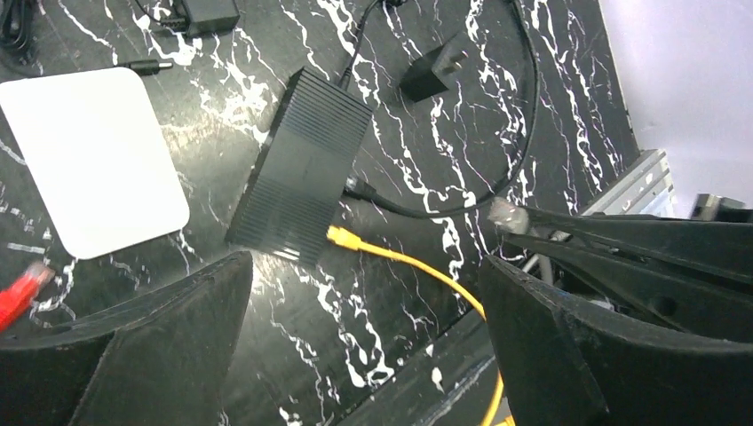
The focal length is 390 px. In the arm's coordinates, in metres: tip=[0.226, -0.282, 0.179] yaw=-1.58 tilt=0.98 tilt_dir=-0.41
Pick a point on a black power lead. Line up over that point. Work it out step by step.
Black power lead: pixel (359, 190)
Going straight down, the gripper lands at: (262, 239)
Error right in the image ≈ 0.081 m
Error up in the image ≈ 0.039 m
Image right, in the arm's axes = (cos(yaw), sin(yaw)) = (cos(-1.58), sin(-1.58)) = (-0.009, -1.000)
Image up, in the arm's axes = (-sin(yaw), cos(yaw)) = (1.000, -0.009)
Move = error right × image right + error up × image up = 0.081 × (-0.009, -1.000) + 0.039 × (1.000, -0.009) = (0.038, -0.081) m
Goal = tip + move = (0.226, -0.282) + (0.038, -0.081) = (0.264, -0.363) m
Length of the move = √(0.038² + (-0.081)²) = 0.089 m
Lined up to begin with (within 0.02 m)? 0.089 ≥ 0.02, so no
